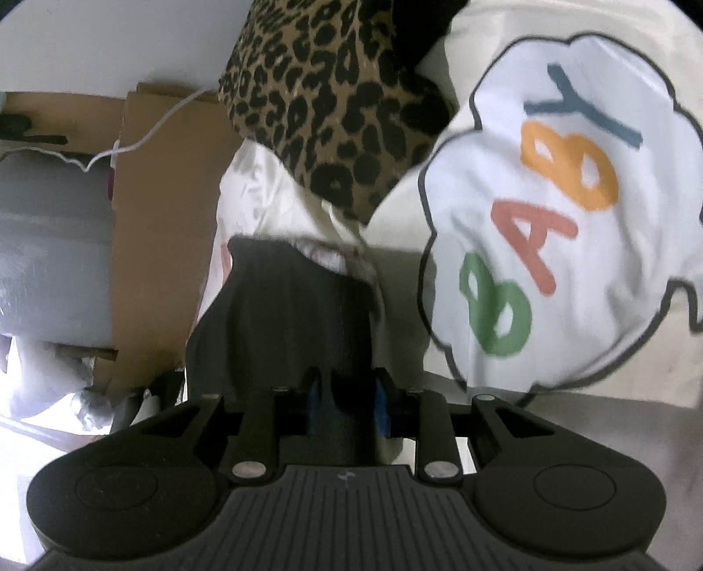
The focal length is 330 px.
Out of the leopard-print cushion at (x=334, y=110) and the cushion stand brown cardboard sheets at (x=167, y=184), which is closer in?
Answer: the leopard-print cushion
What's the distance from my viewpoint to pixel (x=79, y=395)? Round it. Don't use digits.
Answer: twenty-nine inches
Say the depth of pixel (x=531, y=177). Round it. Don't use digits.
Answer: four inches
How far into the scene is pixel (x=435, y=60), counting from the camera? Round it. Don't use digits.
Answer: six inches
